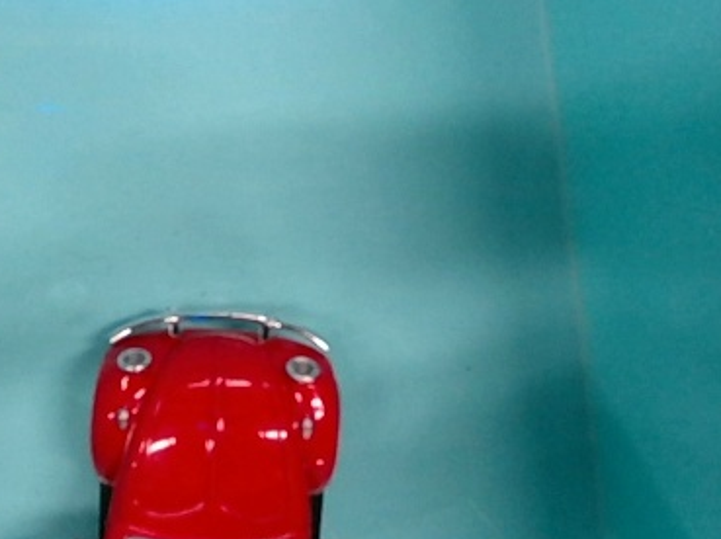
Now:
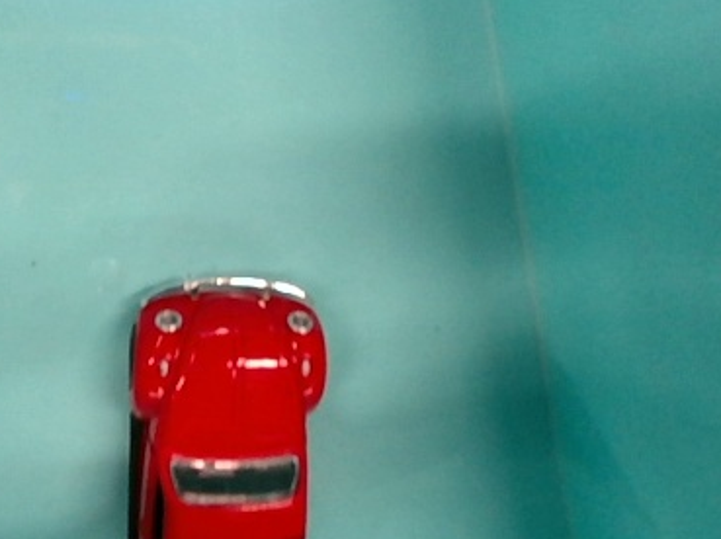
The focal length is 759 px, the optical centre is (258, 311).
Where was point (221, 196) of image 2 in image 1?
[216, 205]
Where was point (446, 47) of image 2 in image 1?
[488, 31]
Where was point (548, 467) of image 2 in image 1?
[587, 522]
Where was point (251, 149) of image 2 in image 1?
[253, 149]
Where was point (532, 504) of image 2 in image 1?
out of view
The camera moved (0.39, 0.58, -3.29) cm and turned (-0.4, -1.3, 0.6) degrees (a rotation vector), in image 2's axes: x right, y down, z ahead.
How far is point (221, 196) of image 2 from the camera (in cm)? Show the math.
Match in image 1: (216, 205)
Lens distortion: small
With the camera's turn undone = (216, 205) rotated by (0.4, 1.3, -0.6) degrees = (232, 200)
Disparity in x = 232 - 221 = 11 px
Pixels from centre = 232 - 258 = -26 px
Depth = (focal length * move right - pixels from centre * move ahead) / disparity = (759 * 0.39 - (-26) * (-3.29)) / 11 = (296.01 - 85.54) / 11 = 210.47 / 11 = 19.1 cm
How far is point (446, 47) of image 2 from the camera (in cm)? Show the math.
Match in image 1: (488, 31)
Lens distortion: small
With the camera's turn undone = (488, 31) rotated by (0.4, 1.3, -0.6) degrees = (505, 20)
Disparity in x = 505 - 446 = 59 px
Pixels from centre = 505 - 258 = 247 px
Depth = (focal length * move right - pixels from centre * move ahead) / disparity = (759 * 0.39 - 247 * (-3.29)) / 59 = (296.01 - (-812.63)) / 59 = 1108.64 / 59 = 18.8 cm
